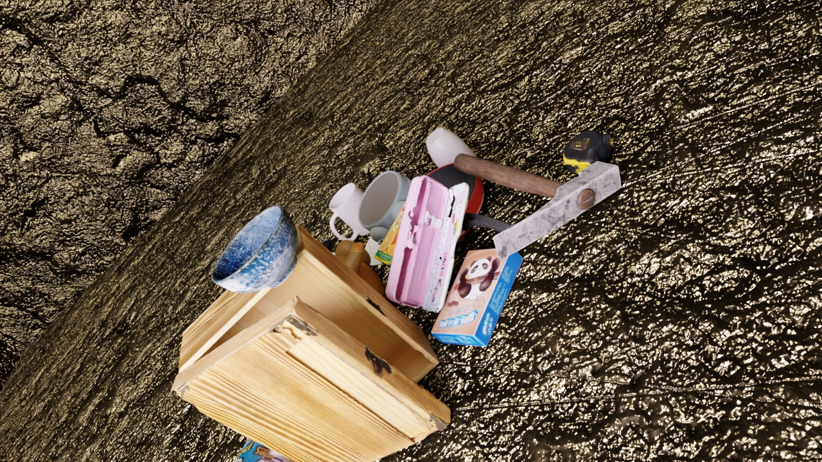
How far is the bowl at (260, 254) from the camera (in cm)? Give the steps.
Edges: (217, 285), (288, 215)
True span ≈ 11.6 cm
Apparent span = √((288 - 217)² + (285 - 215)²) = 100 px
Focal length ≈ 590 px
Depth = focal length × true span / apparent span = 590 × 11.6 / 100 = 68.4 cm
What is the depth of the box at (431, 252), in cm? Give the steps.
Edges: (440, 182), (412, 308)
True span ≈ 19.5 cm
Apparent span = √((440 - 412)² + (308 - 182)²) = 129 px
Depth = focal length × true span / apparent span = 590 × 19.5 / 129 = 89.2 cm
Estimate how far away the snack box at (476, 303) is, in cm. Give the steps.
Edges: (493, 249), (453, 344)
True span ≈ 15.0 cm
Apparent span = √((493 - 453)² + (344 - 249)²) = 103 px
Depth = focal length × true span / apparent span = 590 × 15.0 / 103 = 85.9 cm
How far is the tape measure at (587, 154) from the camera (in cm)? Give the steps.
Edges: (562, 152), (611, 152)
True span ≈ 7.4 cm
Apparent span = 611 - 562 = 49 px
Depth = focal length × true span / apparent span = 590 × 7.4 / 49 = 89.1 cm
